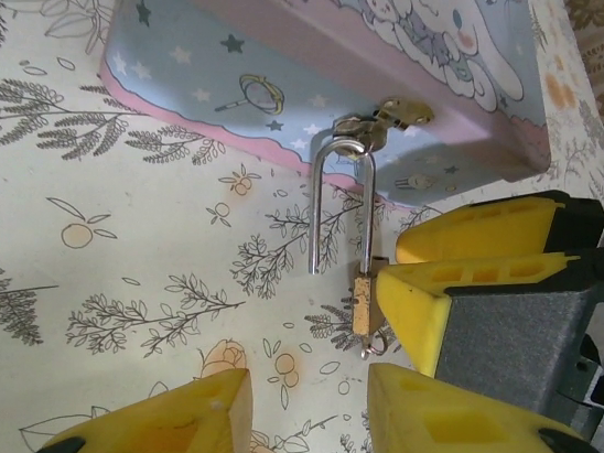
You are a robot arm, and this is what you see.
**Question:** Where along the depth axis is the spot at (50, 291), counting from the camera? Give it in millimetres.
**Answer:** 124 mm

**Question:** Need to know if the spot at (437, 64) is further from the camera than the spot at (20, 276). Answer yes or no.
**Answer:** yes

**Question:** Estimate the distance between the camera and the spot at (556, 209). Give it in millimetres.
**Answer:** 162 mm

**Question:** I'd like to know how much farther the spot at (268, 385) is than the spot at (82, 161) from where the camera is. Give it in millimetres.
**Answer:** 22 mm

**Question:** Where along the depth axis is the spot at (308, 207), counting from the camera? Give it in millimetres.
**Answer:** 193 mm

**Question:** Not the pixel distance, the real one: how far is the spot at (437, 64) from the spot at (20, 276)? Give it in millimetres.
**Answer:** 144 mm

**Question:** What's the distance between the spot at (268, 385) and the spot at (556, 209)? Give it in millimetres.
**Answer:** 128 mm

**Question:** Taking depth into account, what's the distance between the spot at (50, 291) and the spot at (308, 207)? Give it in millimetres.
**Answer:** 106 mm

